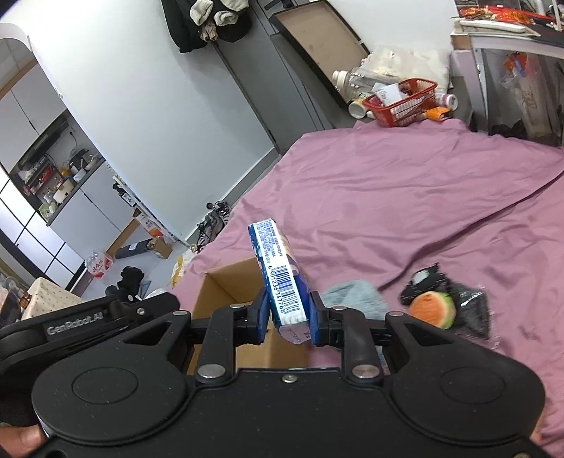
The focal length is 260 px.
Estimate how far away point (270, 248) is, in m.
0.142
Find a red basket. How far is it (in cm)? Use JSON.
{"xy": [402, 113], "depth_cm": 59.8}
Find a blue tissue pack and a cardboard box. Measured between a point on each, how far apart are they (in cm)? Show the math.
Blue tissue pack: at (286, 286), depth ~ 12.7 cm
Cardboard box: at (235, 283), depth ~ 43.1 cm
Offset in the image plane ~ 10.7 cm
Depth offset = 43.1 - 12.7 = 30.4 cm
Straight-line distance = sqrt(offset in the image plane**2 + depth offset**2) = sqrt(10.7**2 + 30.4**2) = 32.2 cm
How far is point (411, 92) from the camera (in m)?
0.660
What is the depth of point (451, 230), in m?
0.328
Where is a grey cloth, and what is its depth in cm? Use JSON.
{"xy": [359, 295], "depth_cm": 28.6}
